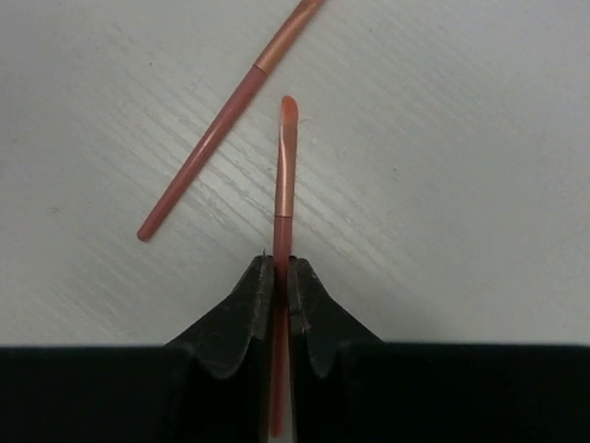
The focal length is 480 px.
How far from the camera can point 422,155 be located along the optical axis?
15.6 centimetres

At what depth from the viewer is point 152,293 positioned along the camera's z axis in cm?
14.9

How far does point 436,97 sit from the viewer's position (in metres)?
0.158

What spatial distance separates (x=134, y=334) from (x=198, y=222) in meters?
0.040

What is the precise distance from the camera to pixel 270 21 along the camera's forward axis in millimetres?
158

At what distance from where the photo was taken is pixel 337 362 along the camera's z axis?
3.3 centimetres

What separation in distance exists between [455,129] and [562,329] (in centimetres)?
7.1

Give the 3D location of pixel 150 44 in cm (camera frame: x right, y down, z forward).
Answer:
(-4.9, -5.9, 15.6)

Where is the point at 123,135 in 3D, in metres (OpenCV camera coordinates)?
(-0.056, -0.028, 0.153)

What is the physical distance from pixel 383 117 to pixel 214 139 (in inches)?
2.19

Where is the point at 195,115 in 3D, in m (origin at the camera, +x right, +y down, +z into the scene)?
(-0.033, -0.035, 0.155)

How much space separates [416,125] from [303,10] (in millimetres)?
54

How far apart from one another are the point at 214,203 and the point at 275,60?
52 mm

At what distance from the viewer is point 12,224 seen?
0.491ft

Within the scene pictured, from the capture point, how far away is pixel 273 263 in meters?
0.139

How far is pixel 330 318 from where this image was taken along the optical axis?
0.094 metres

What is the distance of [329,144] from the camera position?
15.6cm

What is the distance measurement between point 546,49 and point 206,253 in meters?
0.133
